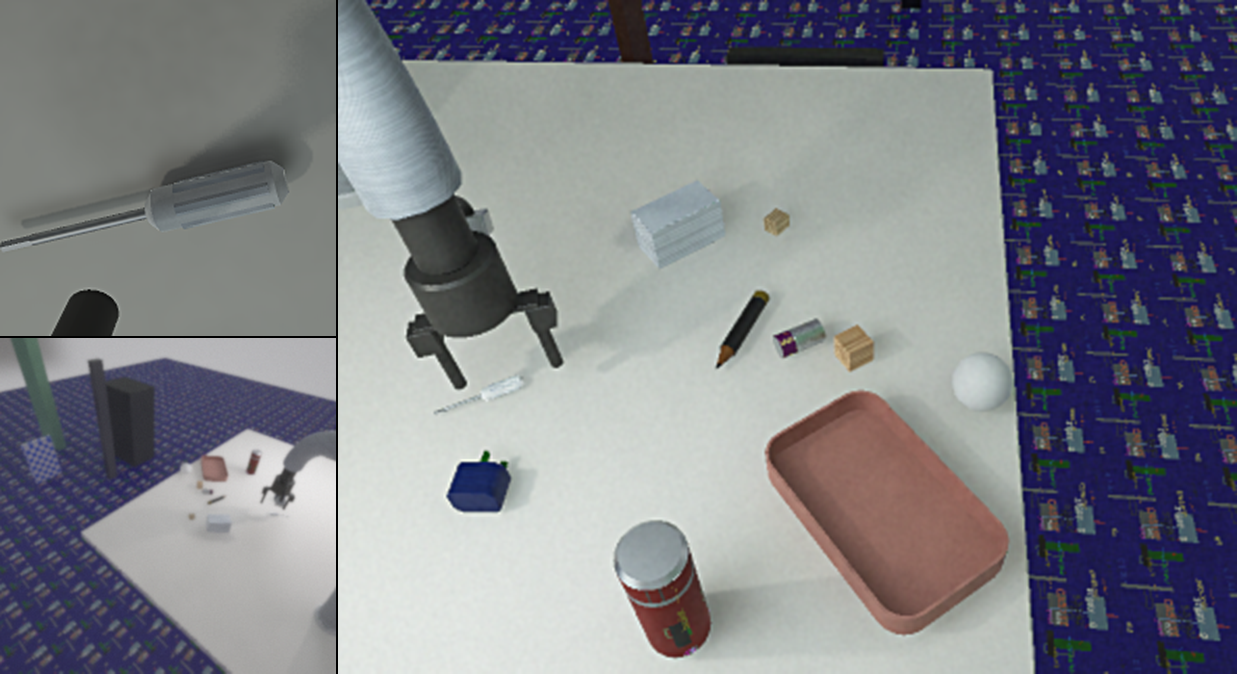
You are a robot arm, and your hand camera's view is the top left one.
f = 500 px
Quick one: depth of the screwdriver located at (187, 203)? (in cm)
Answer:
15 cm.
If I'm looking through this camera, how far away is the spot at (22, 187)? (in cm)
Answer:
17 cm.
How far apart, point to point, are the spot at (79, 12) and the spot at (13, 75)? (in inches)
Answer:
1 in.
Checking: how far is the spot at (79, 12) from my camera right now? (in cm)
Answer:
14 cm.
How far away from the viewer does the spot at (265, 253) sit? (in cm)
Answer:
17 cm.
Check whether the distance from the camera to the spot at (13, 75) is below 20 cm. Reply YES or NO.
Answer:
YES.
